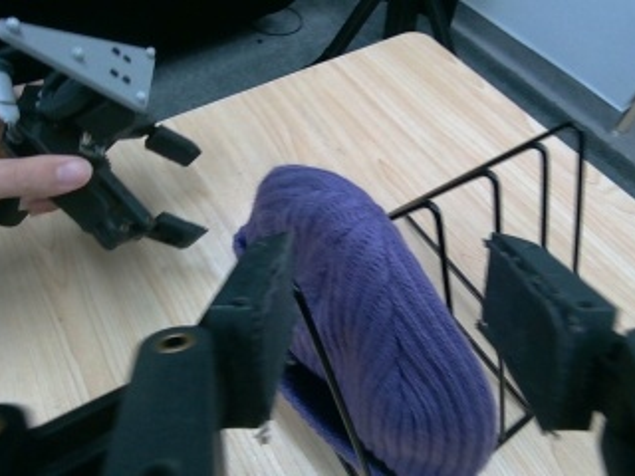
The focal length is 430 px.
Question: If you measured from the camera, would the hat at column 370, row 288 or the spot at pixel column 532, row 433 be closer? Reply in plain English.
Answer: The hat at column 370, row 288 is nearer.

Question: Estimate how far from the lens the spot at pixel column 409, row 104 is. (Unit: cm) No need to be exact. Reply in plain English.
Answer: That's 46 cm.

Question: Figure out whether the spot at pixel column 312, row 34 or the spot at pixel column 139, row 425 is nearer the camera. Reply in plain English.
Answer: The spot at pixel column 139, row 425, it seems.

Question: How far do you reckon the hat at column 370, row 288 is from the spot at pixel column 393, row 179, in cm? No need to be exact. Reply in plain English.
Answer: 27 cm or so.

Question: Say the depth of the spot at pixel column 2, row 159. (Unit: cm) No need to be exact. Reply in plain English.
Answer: I'd say 27 cm.

